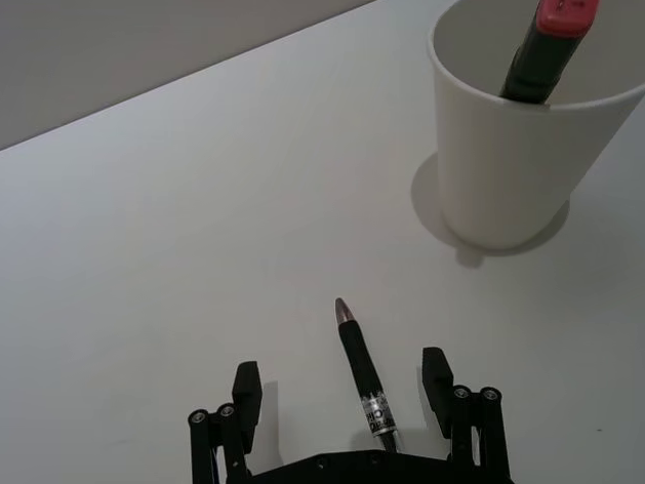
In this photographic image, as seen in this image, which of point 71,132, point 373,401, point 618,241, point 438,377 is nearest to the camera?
point 438,377

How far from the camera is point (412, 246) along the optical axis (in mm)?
233

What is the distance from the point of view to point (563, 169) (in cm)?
15.8

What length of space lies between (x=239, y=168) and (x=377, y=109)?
0.369 feet

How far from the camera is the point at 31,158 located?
12.68 inches

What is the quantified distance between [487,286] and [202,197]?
0.188 metres

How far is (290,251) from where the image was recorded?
0.792 ft

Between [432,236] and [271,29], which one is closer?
[432,236]

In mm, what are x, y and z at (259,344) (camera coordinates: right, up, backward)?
(-33, -53, -213)

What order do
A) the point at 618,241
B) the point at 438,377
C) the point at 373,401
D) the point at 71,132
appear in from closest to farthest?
the point at 438,377 → the point at 373,401 → the point at 618,241 → the point at 71,132

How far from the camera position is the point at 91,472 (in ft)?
0.628

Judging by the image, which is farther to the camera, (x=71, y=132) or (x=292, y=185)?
(x=71, y=132)

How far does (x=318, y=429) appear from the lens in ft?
0.618

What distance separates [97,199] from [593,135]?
0.968ft

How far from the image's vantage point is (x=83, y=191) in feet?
0.962

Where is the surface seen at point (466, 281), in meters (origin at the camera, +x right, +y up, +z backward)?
(0.076, -0.021, -0.214)

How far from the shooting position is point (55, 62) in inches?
11.93

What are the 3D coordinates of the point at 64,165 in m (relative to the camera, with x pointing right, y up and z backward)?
(-0.201, 0.060, -0.312)

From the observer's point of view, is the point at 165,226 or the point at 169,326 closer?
the point at 169,326

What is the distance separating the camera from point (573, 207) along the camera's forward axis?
9.06 inches

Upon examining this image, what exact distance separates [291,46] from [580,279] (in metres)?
0.298

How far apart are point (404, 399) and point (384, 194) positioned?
0.125 meters

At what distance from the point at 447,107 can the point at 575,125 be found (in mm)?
48
